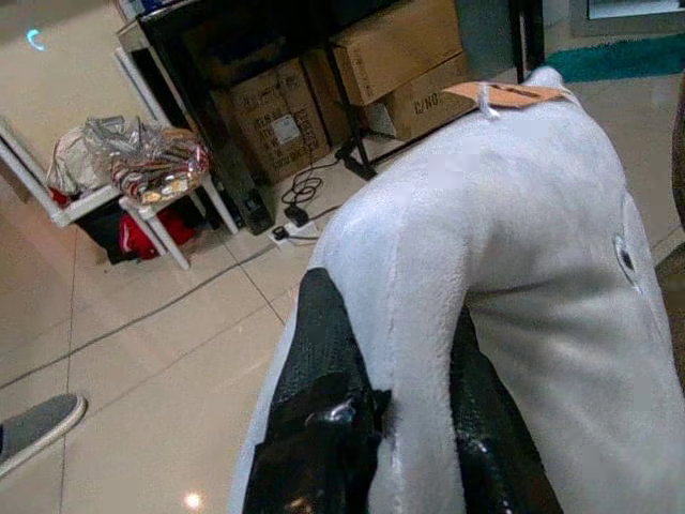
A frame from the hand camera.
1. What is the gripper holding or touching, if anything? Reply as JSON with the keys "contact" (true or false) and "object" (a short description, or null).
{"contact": true, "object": "soft pale grey-white plush item"}
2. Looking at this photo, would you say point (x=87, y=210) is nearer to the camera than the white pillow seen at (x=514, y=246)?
Nope.
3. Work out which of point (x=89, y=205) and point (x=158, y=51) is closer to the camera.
Point (x=158, y=51).
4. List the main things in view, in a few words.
Plush item, cardboard boxes, stool, bags, cables, shoe, green mat
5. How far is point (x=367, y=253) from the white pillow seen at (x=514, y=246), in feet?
0.1 feet.
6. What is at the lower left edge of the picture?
A grey shoe with a pale sole
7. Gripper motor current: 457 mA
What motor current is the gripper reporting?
457 mA
